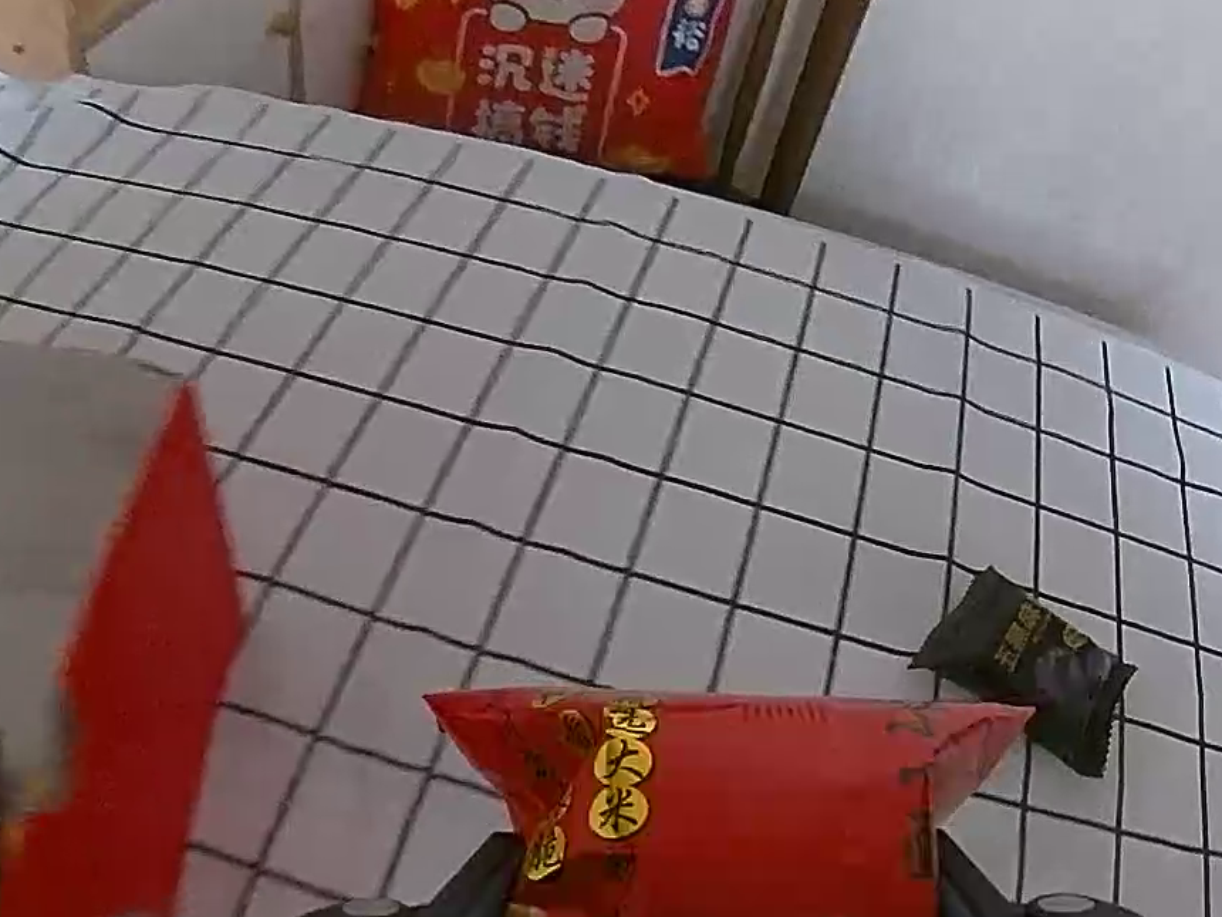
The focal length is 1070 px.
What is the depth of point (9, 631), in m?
0.30
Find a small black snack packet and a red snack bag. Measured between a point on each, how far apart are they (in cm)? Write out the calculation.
Small black snack packet: at (1001, 644), depth ≈ 35.1 cm
Red snack bag: at (725, 894), depth ≈ 12.3 cm
Offset in the image plane ≈ 9.5 cm
Depth offset = 35.1 - 12.3 = 22.8 cm
Straight-line distance = √(offset in the image plane² + depth offset²) = √(9.5² + 22.8²) = 24.7 cm
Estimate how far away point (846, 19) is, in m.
0.89
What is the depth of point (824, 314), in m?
0.47
